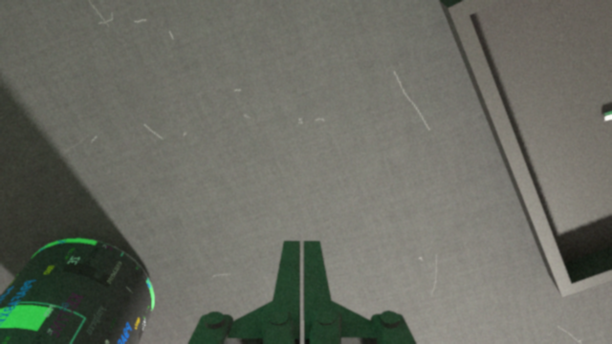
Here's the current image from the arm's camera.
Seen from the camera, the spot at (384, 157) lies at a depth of 26.6 centimetres.
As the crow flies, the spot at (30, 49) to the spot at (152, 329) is 17.6 centimetres.
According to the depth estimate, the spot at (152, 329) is 32.4 centimetres from the camera.
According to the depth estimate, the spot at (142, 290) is 28.9 centimetres from the camera.
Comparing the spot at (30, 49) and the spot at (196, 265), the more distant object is the spot at (196, 265).
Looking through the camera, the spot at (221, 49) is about 24.3 centimetres away.
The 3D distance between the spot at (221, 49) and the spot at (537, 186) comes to 17.1 centimetres.
